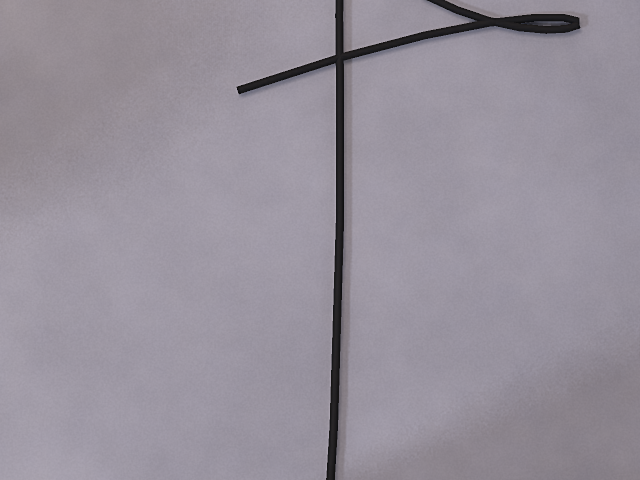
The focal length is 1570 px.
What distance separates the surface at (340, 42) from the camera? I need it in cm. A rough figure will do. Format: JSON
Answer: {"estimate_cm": 60}
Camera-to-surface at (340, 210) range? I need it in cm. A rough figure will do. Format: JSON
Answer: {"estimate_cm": 58}
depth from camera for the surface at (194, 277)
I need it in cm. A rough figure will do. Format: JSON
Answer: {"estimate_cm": 58}
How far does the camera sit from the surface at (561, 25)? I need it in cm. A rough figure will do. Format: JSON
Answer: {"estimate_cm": 61}
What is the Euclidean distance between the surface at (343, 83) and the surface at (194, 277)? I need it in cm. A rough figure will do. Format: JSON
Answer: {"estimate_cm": 9}
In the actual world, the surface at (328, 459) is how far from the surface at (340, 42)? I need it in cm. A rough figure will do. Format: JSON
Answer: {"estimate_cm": 16}
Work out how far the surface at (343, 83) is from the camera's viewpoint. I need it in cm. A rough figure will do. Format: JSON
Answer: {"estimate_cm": 60}
